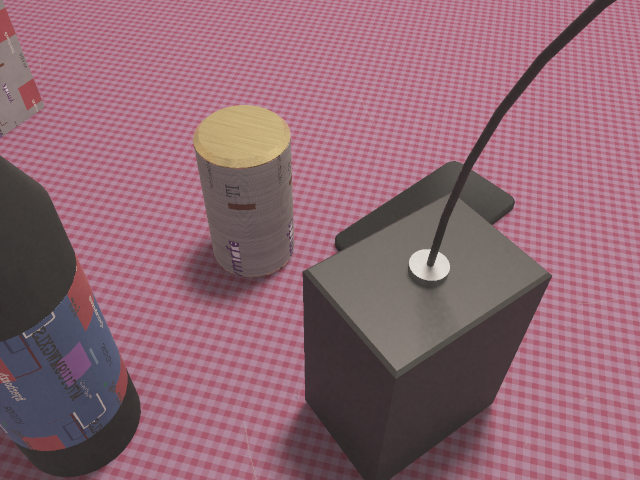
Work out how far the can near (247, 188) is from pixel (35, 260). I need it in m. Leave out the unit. 0.172
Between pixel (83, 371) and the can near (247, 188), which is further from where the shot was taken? can near (247, 188)
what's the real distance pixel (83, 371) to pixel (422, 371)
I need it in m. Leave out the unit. 0.175
